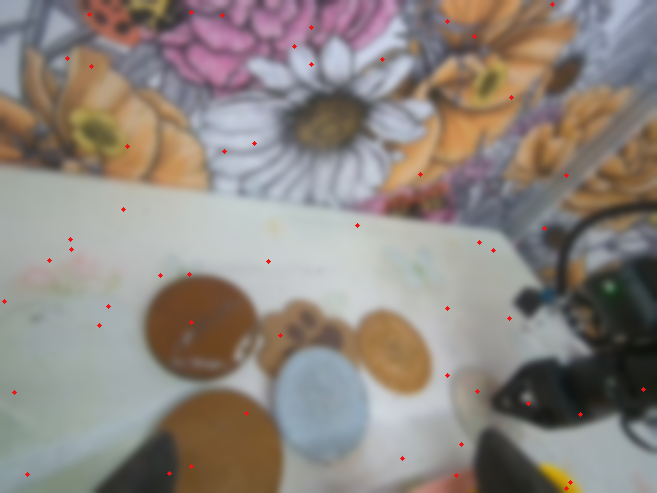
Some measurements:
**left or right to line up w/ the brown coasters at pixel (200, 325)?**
left

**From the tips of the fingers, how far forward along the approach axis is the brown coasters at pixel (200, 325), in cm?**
~22.3 centimetres

